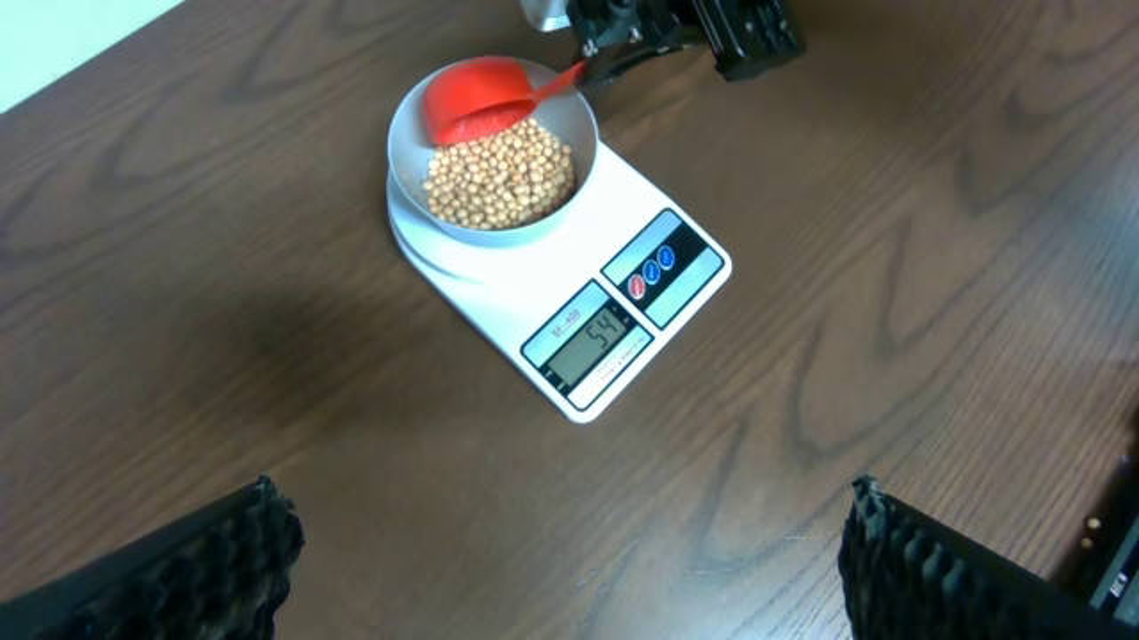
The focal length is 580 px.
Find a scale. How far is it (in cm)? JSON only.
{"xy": [579, 299], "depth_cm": 36.6}
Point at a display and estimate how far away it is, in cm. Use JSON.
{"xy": [602, 331], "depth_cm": 36.4}
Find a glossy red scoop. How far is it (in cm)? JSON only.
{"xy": [481, 96], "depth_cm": 29.9}
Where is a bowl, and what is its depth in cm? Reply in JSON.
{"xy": [563, 114], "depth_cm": 35.6}
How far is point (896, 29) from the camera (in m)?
0.480
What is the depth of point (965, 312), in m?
0.398
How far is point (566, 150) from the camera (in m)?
0.365
